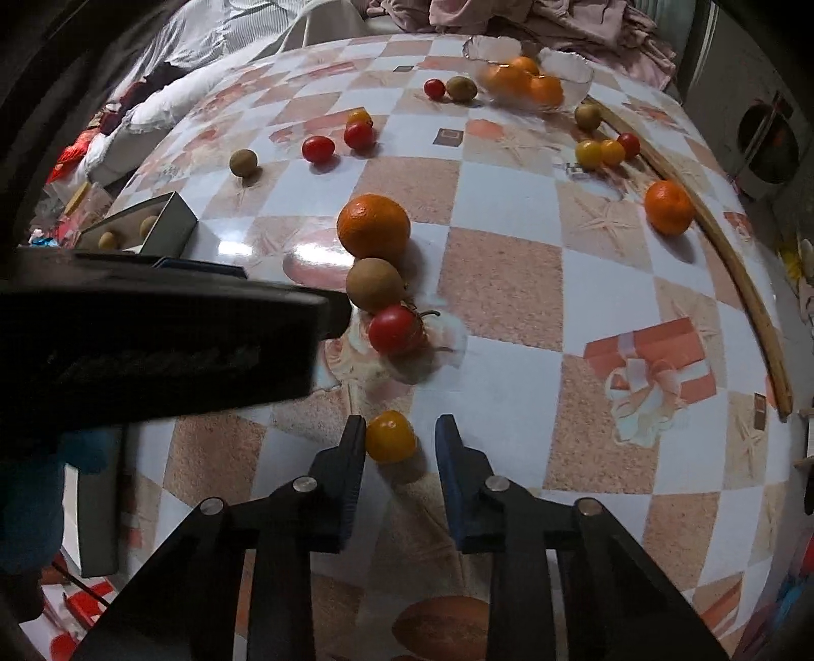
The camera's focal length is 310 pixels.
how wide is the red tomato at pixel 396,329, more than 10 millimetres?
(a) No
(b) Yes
b
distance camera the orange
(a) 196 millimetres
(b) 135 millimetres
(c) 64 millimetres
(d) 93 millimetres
b
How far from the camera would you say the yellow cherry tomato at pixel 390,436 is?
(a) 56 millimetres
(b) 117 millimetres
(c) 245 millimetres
b
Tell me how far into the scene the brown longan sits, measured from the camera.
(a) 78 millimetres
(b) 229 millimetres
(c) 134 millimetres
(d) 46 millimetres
c
